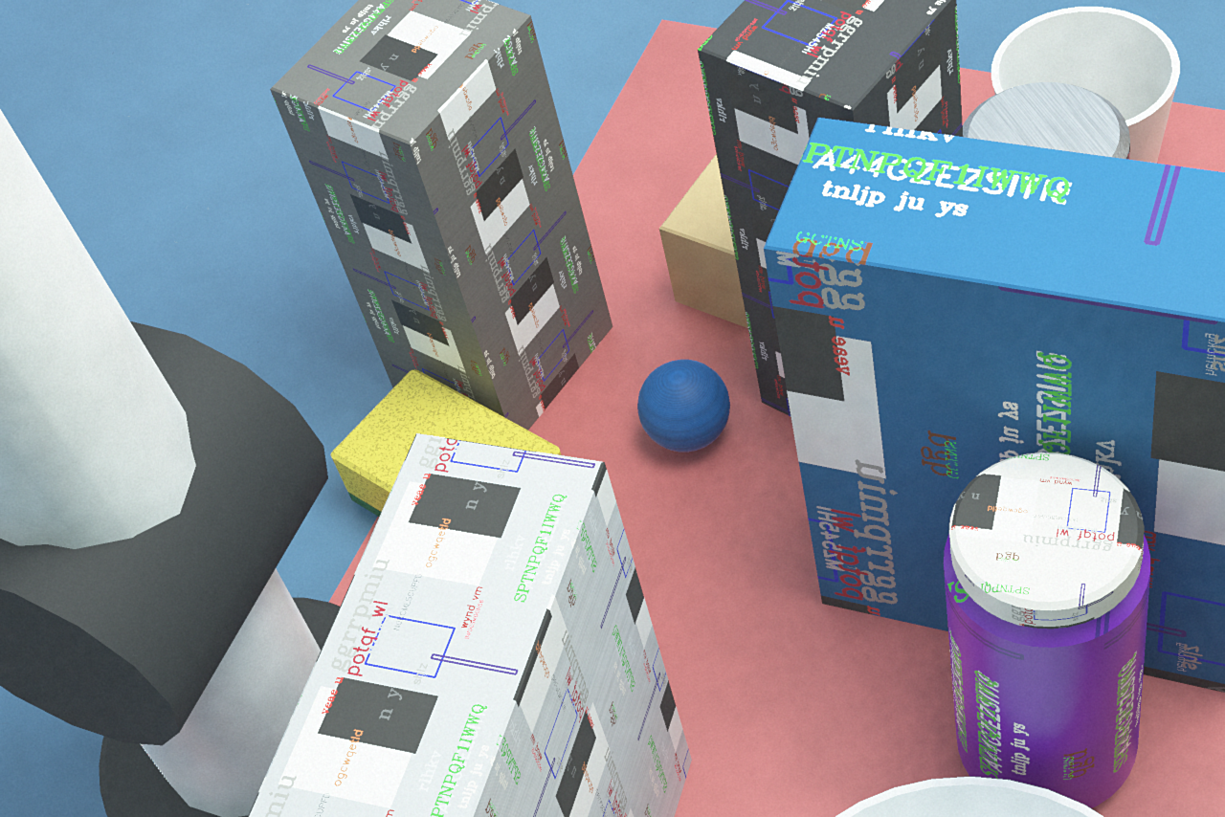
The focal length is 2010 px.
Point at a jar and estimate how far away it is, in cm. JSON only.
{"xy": [1048, 625], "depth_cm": 63.7}
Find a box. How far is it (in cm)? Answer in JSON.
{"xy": [450, 196], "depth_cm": 77.8}
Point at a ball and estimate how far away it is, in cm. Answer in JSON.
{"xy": [683, 406], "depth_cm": 84.4}
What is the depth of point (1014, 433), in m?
0.679
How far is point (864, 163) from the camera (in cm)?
66.2
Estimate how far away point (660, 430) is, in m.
0.851
